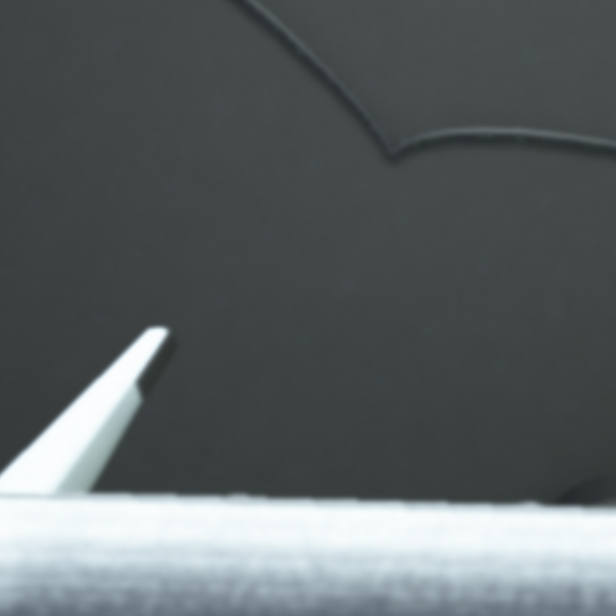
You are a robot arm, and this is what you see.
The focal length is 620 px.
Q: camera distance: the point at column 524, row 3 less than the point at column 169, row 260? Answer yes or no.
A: yes
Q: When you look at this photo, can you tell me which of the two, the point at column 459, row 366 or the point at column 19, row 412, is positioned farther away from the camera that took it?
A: The more distant is the point at column 19, row 412.
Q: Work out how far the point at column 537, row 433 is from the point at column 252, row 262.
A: They're about 19.6 cm apart.
